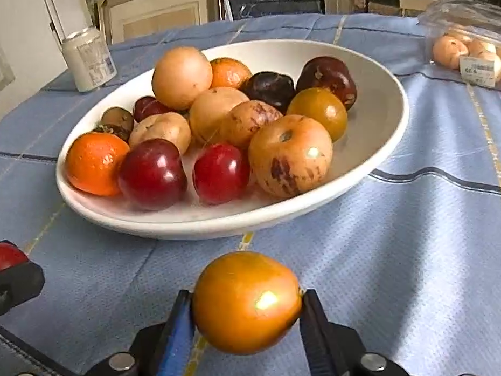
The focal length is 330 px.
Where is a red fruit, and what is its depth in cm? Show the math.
Pixel: (222, 170)
Edges: (192, 182), (248, 163)
Apparent span = √((248 - 192)² + (182 - 163)²) = 59 px
Actual span ≈ 3.1 cm
Depth = focal length × actual span / apparent span = 330 × 3.1 / 59 = 17.3 cm
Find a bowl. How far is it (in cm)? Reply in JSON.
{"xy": [378, 116], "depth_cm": 19.9}
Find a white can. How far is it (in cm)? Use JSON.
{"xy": [84, 48], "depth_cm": 36.8}
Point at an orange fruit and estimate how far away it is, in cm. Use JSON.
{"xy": [94, 158], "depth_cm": 17.9}
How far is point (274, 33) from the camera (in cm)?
42.1
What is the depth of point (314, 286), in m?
0.150
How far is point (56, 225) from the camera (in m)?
0.218
